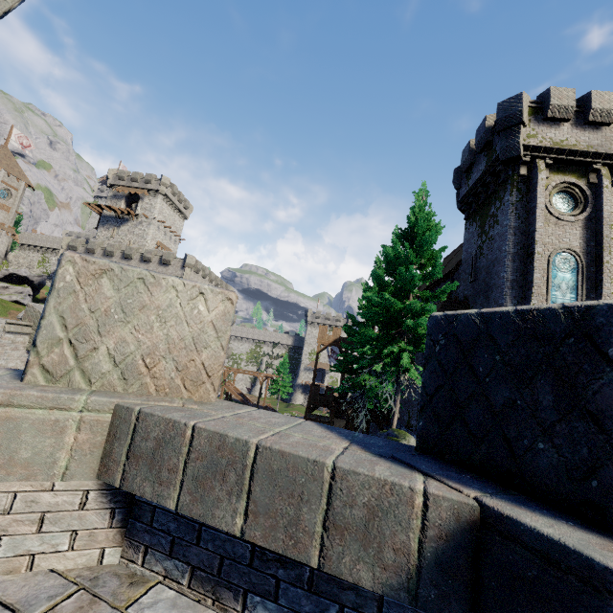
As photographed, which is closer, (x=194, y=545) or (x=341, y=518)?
(x=341, y=518)

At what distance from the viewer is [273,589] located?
1771 mm

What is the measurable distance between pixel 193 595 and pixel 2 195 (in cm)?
7101

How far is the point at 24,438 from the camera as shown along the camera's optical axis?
6.21ft

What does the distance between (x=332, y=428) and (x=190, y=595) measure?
1.34 meters

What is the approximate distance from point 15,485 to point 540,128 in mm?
24277

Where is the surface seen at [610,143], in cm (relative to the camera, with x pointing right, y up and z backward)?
(1682, 903, -1695)

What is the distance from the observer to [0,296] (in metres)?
46.6

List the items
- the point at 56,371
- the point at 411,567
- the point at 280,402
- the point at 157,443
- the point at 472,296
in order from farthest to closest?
the point at 280,402
the point at 472,296
the point at 56,371
the point at 157,443
the point at 411,567

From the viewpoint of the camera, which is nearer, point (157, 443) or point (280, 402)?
point (157, 443)

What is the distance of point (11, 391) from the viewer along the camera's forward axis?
189 centimetres

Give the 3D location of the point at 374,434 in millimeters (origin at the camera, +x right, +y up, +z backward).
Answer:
(5900, -11173, -26781)

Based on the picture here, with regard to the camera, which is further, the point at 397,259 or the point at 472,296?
the point at 472,296

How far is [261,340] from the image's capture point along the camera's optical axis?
7838 cm

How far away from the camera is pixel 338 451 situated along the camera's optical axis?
182 cm

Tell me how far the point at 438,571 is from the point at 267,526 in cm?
84

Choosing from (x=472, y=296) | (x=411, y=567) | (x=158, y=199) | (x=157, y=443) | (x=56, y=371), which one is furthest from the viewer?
(x=158, y=199)

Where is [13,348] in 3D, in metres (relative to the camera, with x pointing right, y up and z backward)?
(-13.69, -1.95, -14.34)

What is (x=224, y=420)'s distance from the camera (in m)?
2.09

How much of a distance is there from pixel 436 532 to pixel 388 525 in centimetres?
21

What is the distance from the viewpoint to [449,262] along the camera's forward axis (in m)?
28.0

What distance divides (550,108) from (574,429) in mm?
23061

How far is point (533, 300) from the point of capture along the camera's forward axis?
52.0ft
